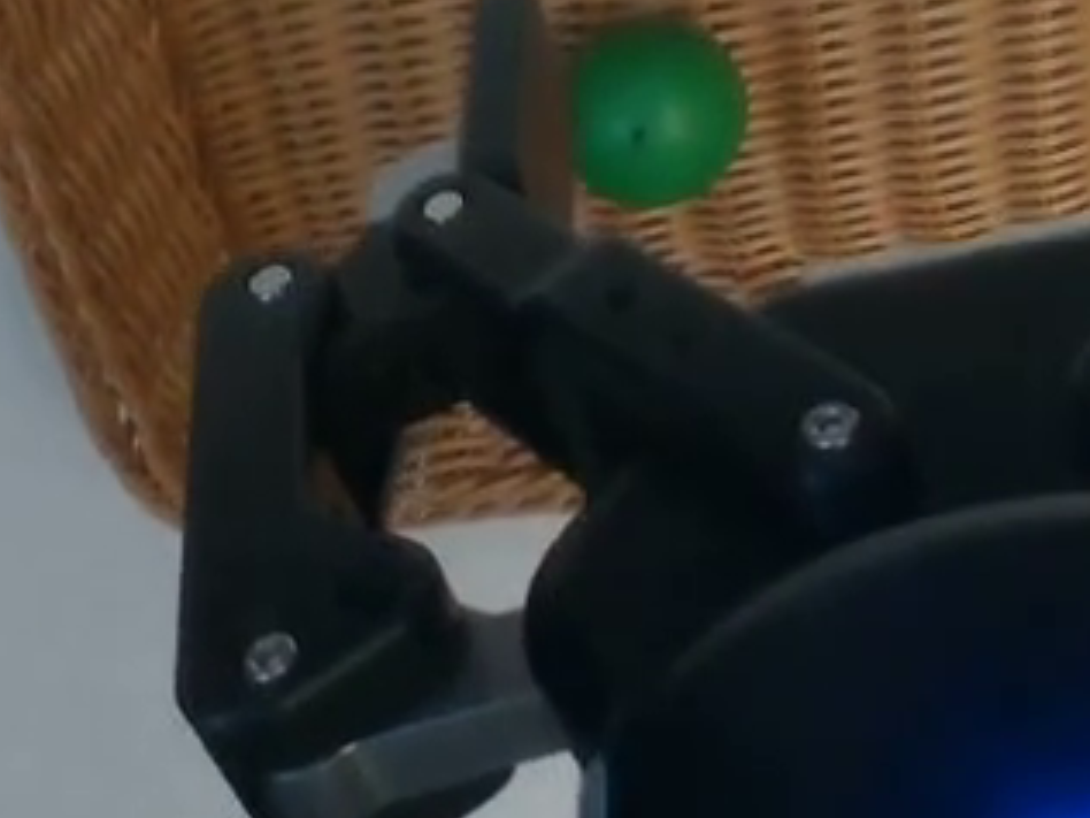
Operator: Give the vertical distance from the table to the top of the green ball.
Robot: 4.8 cm
